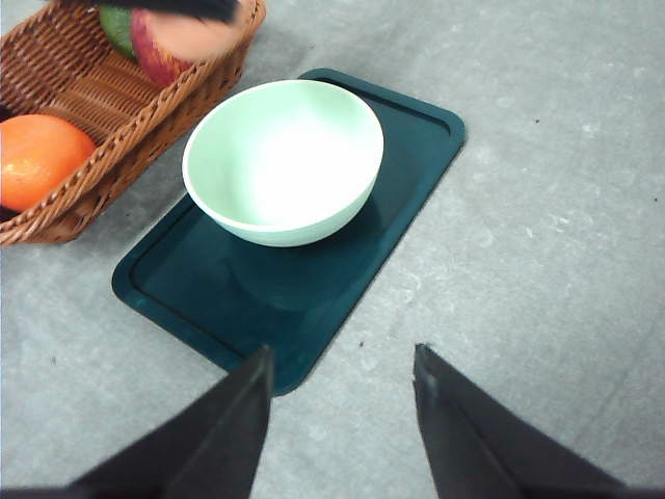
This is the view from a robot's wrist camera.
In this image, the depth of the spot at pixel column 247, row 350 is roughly 30.4 centimeters.
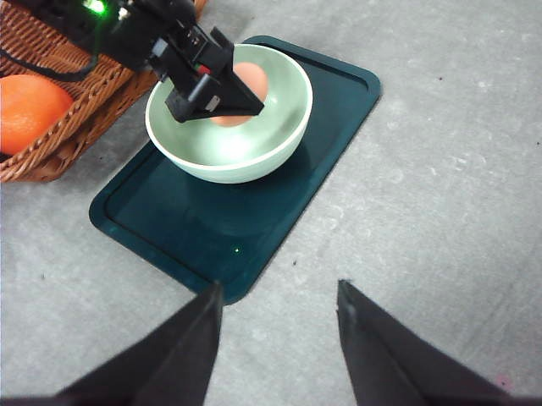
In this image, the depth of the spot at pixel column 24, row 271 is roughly 31.8 centimeters.
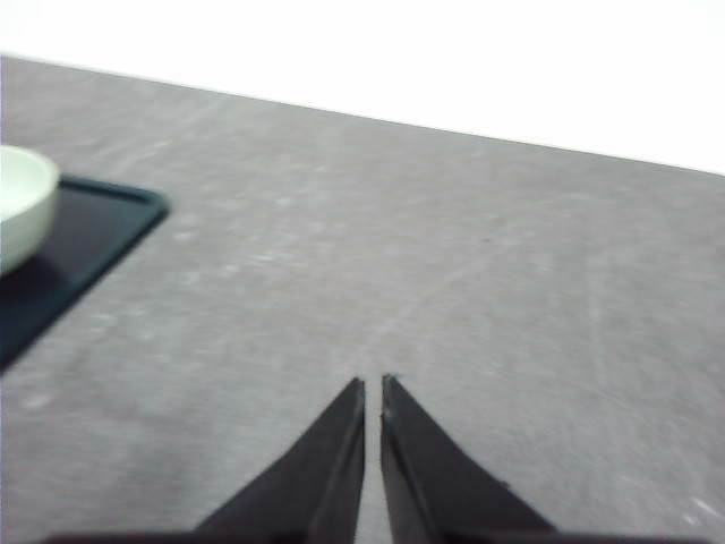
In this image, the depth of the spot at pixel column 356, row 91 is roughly 68.4 centimeters.
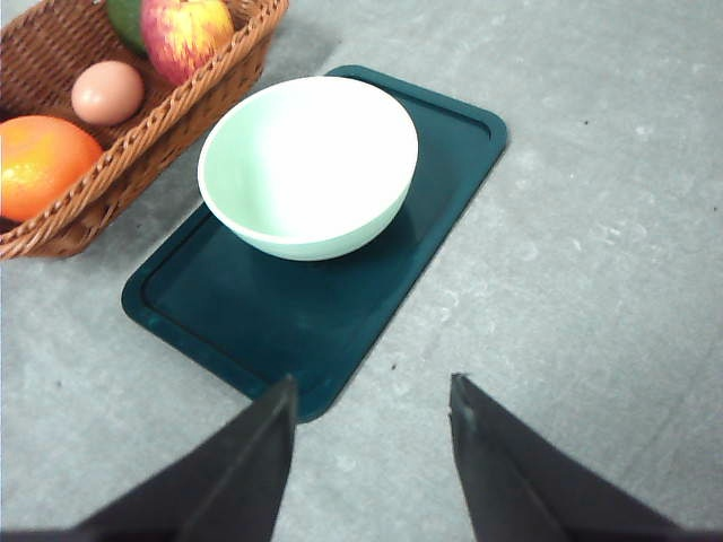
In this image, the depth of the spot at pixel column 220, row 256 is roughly 35.0 centimeters.
